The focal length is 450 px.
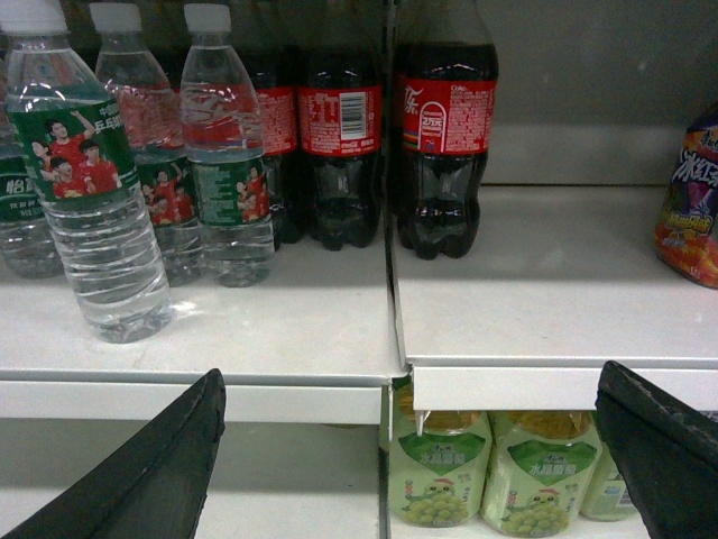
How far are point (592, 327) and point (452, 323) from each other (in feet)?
0.355

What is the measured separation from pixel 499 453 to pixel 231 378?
0.253 m

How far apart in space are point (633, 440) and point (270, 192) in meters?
0.388

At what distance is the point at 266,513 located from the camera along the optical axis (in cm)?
48.8

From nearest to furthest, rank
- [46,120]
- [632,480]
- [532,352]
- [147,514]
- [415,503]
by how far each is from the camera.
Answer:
1. [147,514]
2. [632,480]
3. [46,120]
4. [532,352]
5. [415,503]

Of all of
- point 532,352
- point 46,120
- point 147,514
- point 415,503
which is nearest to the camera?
point 147,514

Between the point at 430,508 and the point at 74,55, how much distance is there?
0.472 m

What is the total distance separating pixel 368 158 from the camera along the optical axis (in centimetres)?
42.2

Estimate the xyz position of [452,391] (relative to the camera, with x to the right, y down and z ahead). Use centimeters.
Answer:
(5.8, 7.6, 30.9)

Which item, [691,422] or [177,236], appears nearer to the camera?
[691,422]

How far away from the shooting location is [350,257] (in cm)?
45.7

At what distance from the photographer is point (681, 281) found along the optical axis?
405mm

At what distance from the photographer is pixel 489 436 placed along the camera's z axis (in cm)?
41.0

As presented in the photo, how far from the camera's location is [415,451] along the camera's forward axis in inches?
16.22

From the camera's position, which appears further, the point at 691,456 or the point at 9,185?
the point at 9,185

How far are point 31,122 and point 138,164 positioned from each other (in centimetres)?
9.8

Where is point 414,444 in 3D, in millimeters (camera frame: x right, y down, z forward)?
(42, 148, 407)

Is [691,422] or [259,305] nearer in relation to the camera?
[691,422]

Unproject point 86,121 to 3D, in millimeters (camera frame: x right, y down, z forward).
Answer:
(-163, -93, 258)

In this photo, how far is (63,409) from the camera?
12.30 inches

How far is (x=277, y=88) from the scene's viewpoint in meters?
0.392

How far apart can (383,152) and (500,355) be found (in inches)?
10.15

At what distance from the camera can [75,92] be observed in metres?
0.256
